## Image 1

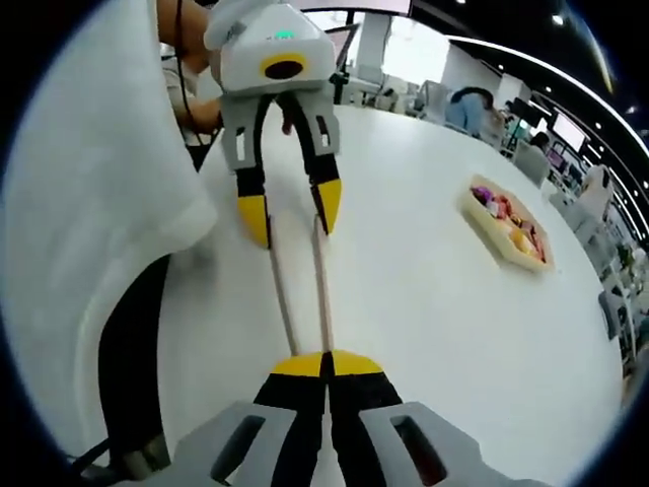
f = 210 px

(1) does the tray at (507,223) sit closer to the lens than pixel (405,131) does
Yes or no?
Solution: yes
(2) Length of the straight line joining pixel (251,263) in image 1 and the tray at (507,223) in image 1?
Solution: approximately 352 mm
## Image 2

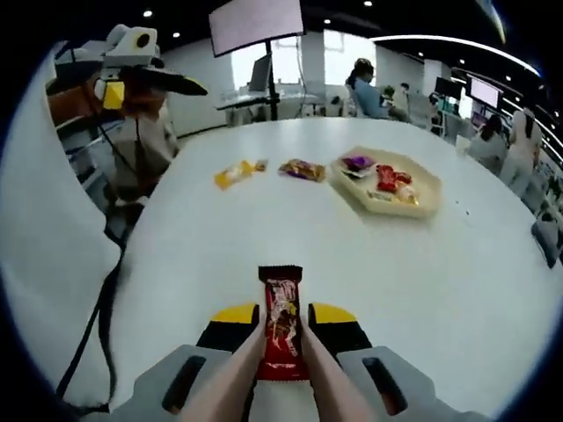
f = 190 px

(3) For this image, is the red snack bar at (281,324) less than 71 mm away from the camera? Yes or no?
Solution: no
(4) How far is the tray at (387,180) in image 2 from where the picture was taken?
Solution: approximately 279 mm
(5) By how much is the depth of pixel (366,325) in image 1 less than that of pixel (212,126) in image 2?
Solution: 3773 mm
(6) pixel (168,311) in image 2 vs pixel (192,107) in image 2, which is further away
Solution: pixel (192,107) in image 2
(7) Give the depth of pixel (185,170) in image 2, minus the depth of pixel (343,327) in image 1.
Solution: 251 mm
